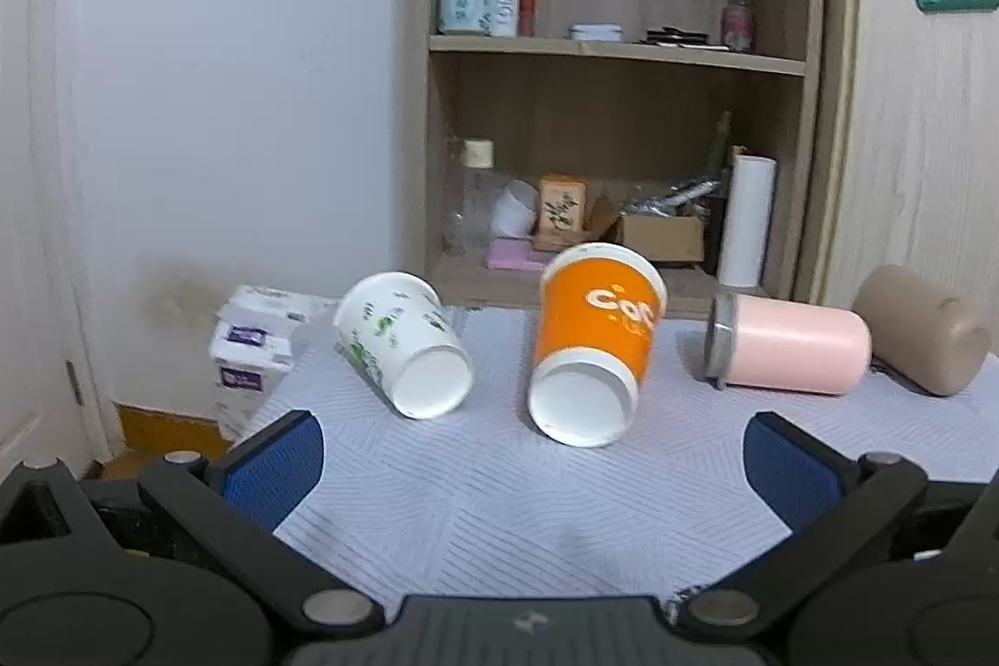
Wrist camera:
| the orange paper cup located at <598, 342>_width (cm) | 6.9 |
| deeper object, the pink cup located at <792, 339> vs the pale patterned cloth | pink cup |
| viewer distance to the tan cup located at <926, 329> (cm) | 41.9 |
